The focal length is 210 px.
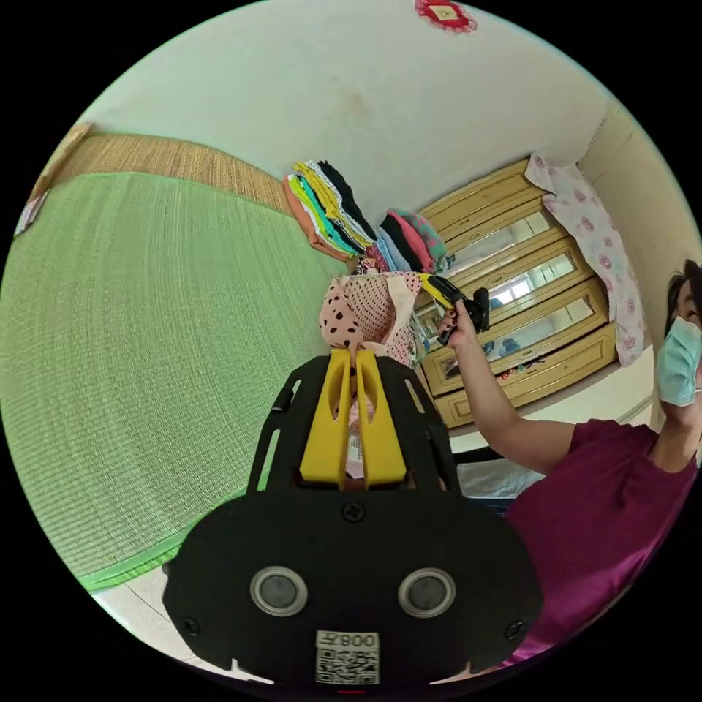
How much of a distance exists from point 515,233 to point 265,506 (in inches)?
117.66

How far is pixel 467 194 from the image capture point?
5.957ft

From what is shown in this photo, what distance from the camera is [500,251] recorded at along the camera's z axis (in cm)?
186.3

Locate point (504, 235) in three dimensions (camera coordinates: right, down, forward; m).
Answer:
(1.806, -1.447, 1.785)

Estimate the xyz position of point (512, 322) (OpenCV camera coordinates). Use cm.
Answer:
(194.5, -42.4, 204.8)

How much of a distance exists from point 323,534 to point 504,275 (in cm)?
280.2

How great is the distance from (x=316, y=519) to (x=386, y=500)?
2.0cm

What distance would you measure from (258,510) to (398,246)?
1974 mm

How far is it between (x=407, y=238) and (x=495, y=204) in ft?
4.709

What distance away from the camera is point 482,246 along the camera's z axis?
195.1 cm

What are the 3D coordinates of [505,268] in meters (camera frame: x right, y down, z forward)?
(1.804, -1.059, 1.897)

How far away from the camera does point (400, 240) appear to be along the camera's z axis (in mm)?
1644

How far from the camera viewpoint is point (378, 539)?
0.135 feet

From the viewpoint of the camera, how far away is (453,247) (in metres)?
2.069

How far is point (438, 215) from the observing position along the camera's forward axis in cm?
204.9

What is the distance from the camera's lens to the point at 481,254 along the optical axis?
1.985 m

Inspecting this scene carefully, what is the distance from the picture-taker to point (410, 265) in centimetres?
172.3
